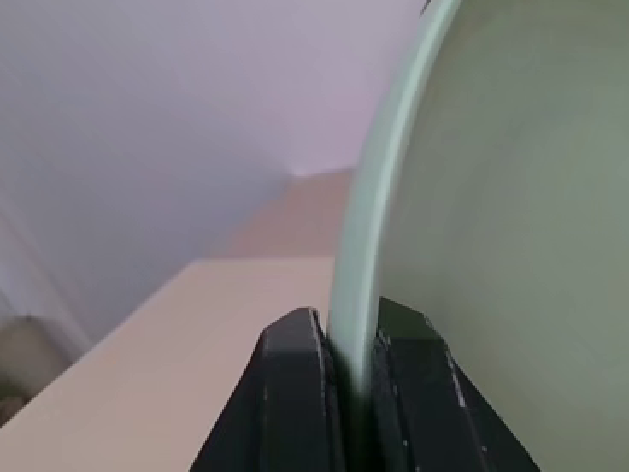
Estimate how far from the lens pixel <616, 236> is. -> 6.1 inches or so.
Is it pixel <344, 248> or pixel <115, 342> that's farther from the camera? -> Pixel <115, 342>, by depth.
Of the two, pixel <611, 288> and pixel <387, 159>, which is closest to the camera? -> pixel <387, 159>
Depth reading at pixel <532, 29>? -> Estimated at 5.2 inches.
